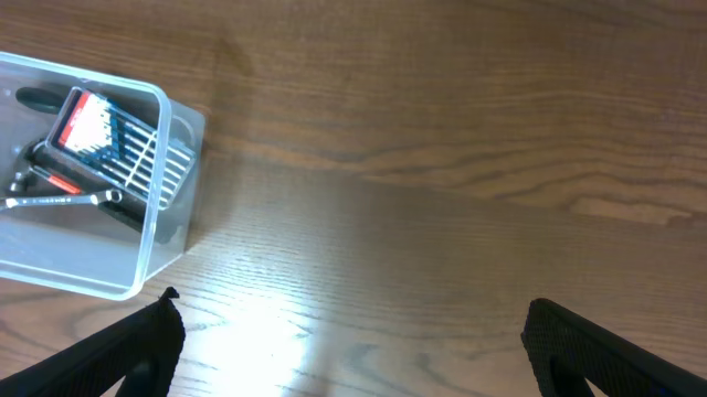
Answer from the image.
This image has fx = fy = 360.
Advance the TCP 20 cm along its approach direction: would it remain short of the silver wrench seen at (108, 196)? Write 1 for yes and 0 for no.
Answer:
1
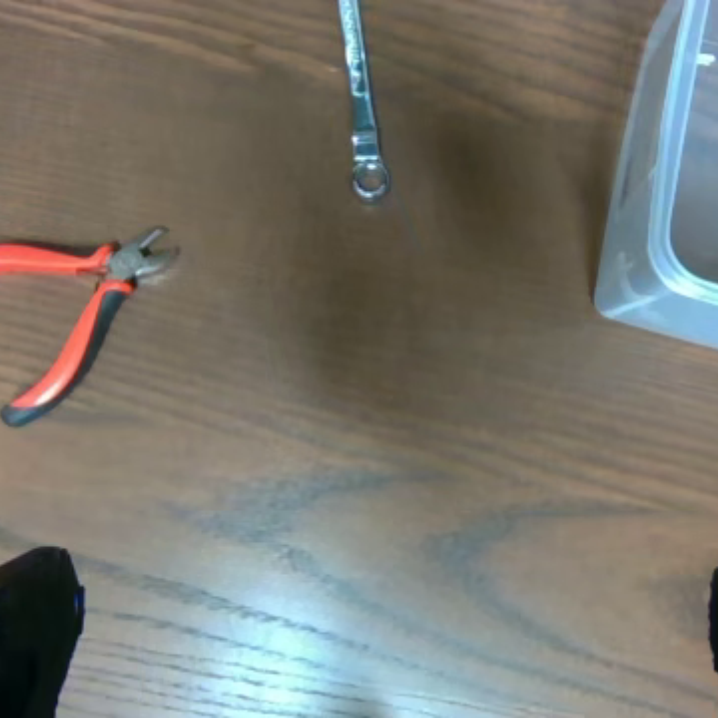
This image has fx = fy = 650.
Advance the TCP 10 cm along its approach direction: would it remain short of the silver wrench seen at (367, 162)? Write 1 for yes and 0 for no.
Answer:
1
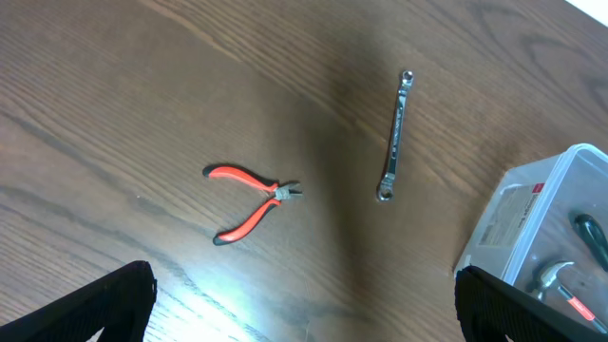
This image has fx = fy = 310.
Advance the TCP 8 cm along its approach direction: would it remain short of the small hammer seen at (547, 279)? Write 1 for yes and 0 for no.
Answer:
1
